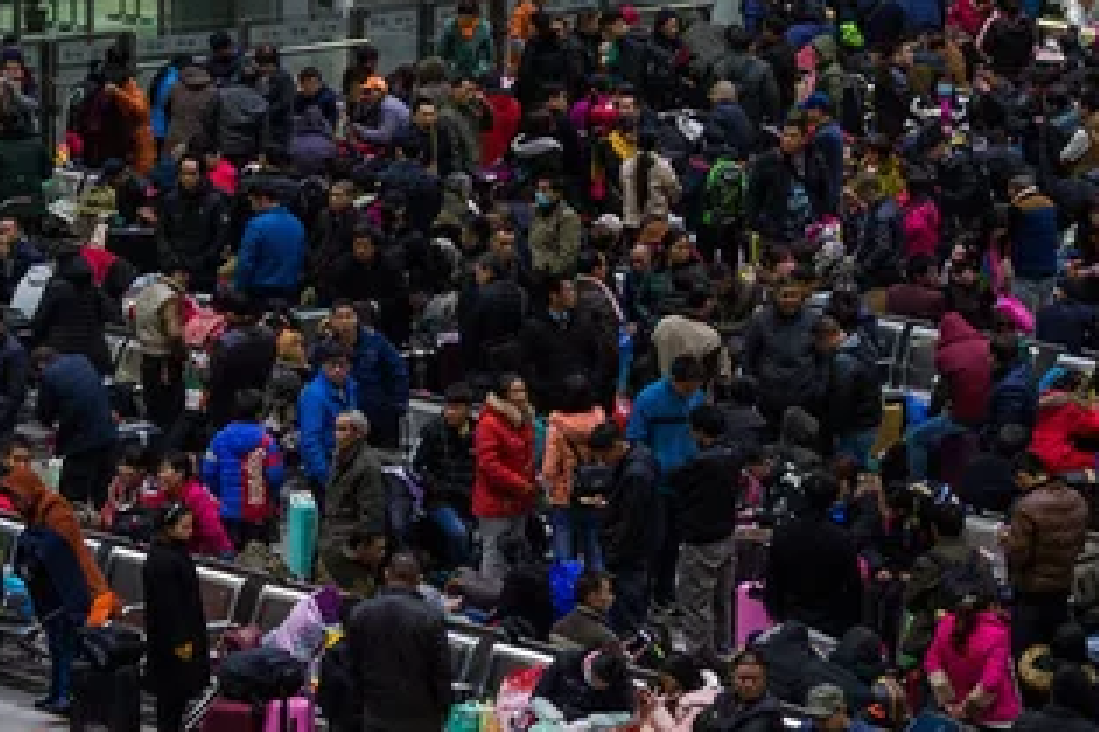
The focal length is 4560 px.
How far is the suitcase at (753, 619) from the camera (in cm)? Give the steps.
Opposite edges: (747, 581), (746, 646)
Physical span ≈ 32.1 cm
Span in pixels = √((747 − 746)² + (646 − 581)²) = 65 px
Distance = focal length × physical span ÷ span in pixels = 4560 × 32.1 ÷ 65 = 2251.9 cm
